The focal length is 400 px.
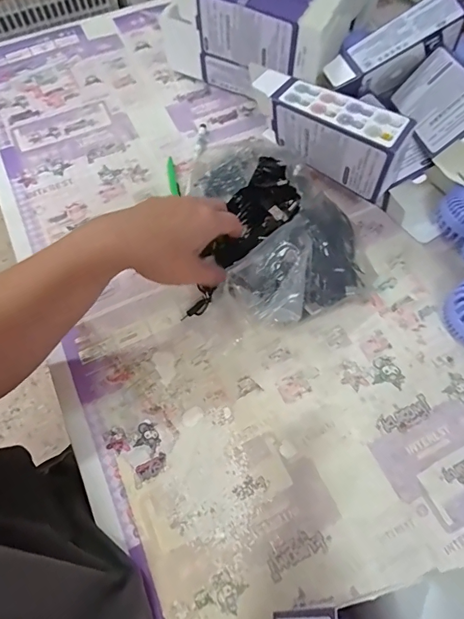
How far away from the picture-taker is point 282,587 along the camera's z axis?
325 millimetres

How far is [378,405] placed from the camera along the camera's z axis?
387mm

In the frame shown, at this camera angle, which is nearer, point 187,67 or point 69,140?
point 69,140

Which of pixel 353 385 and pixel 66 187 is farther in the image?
pixel 66 187

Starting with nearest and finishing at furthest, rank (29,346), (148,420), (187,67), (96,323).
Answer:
(29,346) < (148,420) < (96,323) < (187,67)

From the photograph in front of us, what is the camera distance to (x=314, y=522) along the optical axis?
1.135ft

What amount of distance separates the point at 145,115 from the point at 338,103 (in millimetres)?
284

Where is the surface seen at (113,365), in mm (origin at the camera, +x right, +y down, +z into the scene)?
(-118, 55, 403)

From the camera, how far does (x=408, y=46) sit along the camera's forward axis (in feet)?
1.530

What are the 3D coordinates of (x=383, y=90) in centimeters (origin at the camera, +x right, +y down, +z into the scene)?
(20.0, -28.8, 53.3)

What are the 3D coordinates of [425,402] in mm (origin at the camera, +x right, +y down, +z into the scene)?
(186, 90, 389)

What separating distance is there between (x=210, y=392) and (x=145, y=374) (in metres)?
0.066

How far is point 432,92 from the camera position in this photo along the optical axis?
0.468 meters

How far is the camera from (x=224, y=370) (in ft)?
1.317

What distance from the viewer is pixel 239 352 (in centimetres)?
41.0

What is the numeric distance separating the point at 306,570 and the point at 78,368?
10.67 inches

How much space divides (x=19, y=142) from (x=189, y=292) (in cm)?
32.5

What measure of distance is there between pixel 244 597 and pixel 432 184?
490 millimetres

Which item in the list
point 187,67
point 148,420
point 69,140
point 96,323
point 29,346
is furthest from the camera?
point 187,67

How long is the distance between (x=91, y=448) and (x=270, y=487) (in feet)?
0.546

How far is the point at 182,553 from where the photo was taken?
0.337 m

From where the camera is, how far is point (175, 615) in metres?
0.317

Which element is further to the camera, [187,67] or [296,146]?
[187,67]
